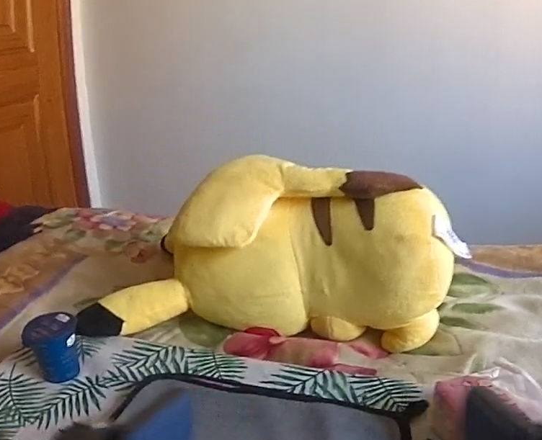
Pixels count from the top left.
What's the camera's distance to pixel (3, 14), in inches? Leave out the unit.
61.1
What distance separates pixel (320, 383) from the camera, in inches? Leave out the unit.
22.4
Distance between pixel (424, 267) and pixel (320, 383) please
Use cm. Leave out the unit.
19.0
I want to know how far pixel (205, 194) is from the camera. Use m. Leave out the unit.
0.694
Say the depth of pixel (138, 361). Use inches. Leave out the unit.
24.5
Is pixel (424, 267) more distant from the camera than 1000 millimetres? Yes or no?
no
